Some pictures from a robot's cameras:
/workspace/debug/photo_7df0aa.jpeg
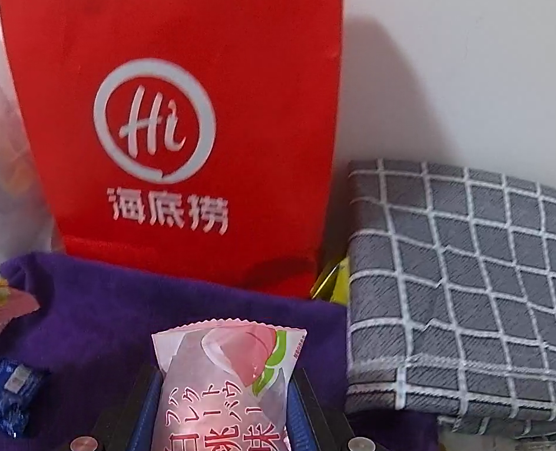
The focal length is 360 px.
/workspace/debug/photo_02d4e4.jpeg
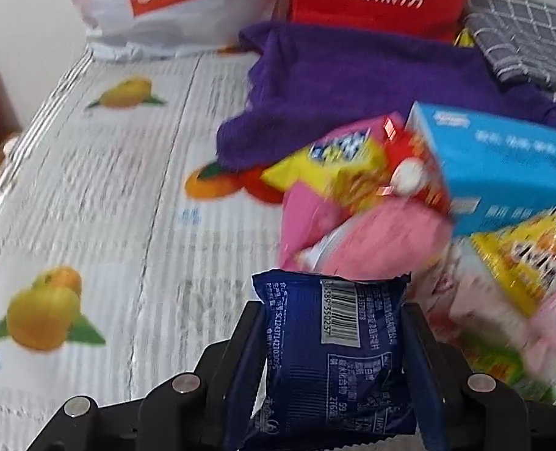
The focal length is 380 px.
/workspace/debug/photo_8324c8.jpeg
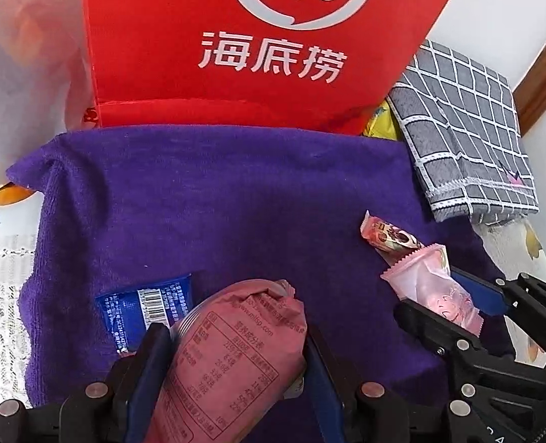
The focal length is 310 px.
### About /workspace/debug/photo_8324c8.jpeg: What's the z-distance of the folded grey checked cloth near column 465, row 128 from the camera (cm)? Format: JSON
{"answer_cm": 29.9}

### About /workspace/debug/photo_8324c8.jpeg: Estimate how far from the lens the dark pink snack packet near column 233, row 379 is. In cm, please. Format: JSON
{"answer_cm": 9.0}

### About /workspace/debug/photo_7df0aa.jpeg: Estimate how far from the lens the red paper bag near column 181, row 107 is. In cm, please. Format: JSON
{"answer_cm": 20.4}

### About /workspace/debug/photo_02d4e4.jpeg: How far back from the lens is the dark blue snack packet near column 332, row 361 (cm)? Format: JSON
{"answer_cm": 9.7}

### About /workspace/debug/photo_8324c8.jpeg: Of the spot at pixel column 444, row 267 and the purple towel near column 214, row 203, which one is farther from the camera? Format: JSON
{"answer": "purple towel near column 214, row 203"}

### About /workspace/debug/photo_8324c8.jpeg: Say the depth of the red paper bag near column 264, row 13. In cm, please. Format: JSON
{"answer_cm": 14.7}

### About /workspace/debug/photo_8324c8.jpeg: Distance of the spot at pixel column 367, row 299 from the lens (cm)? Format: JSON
{"answer_cm": 20.5}

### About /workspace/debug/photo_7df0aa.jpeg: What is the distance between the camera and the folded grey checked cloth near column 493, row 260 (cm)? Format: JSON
{"answer_cm": 27.2}

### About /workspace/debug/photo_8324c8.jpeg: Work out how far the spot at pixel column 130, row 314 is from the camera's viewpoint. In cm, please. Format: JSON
{"answer_cm": 14.0}

